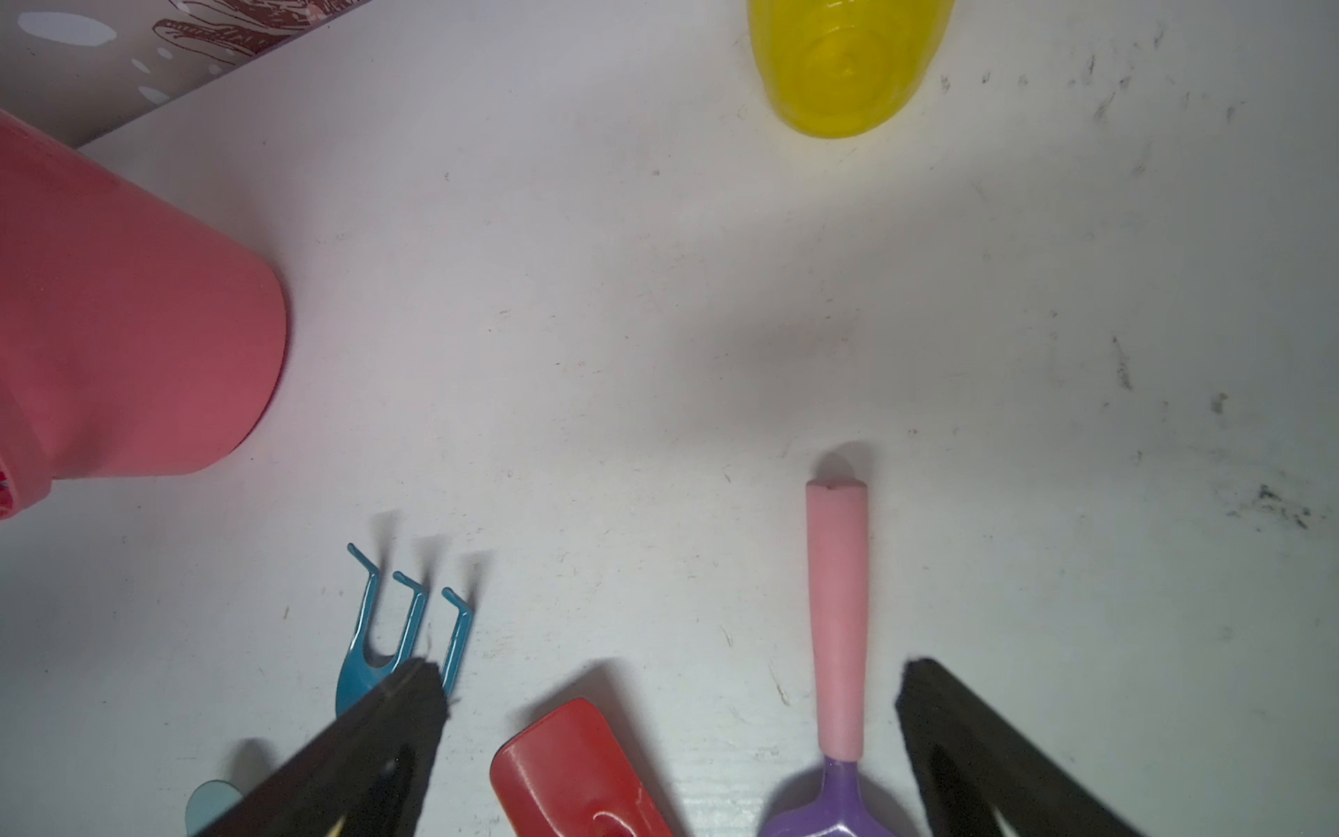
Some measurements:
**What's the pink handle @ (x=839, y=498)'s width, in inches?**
0.9 in.

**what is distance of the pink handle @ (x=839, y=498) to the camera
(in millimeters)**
194 mm.

